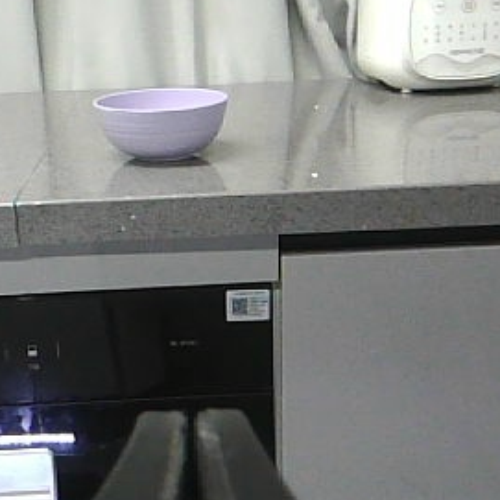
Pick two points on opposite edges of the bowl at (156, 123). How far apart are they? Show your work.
Actual size ~ 11.3 cm
Edge pixels: (102, 123), (220, 123)
Size in the image = 220 - 102 = 118 px
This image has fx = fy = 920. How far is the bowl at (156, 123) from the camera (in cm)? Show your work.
Depth = focal length * actual size / size in the image = 920 * 11.3 / 118 = 88.1 cm
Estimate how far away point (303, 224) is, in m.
0.794
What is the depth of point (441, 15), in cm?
116.3
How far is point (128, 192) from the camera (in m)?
0.802
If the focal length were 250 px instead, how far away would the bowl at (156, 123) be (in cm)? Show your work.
Depth = focal length * actual size / size in the image = 250 * 11.3 / 118 = 23.9 cm
